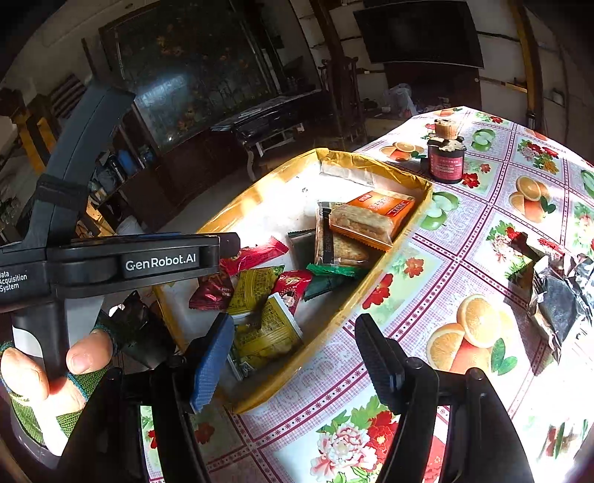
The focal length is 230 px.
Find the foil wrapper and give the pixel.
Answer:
(556,297)

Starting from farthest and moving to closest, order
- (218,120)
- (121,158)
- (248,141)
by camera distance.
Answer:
(218,120) > (121,158) > (248,141)

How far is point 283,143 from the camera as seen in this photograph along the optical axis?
67.13 inches

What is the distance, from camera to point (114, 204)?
223.3cm

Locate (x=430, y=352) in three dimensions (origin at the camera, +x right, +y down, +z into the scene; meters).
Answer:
(0.104, 0.073, 0.139)

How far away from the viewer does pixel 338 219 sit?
202 millimetres

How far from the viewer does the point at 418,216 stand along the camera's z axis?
0.197 m

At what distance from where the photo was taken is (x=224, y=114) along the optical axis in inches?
99.08

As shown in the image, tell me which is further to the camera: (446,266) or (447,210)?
(447,210)

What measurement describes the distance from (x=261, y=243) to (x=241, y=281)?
0.265ft

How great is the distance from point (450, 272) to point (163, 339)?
294 millimetres

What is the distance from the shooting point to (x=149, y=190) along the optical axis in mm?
2254

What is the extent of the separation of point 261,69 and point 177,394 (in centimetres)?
362.2

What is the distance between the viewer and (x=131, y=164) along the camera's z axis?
6.632 feet

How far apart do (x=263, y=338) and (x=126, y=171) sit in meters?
2.872

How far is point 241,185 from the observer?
2377 mm

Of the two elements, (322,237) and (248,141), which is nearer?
(322,237)

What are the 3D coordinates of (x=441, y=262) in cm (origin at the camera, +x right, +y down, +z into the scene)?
(14.4, 0.6, 18.8)
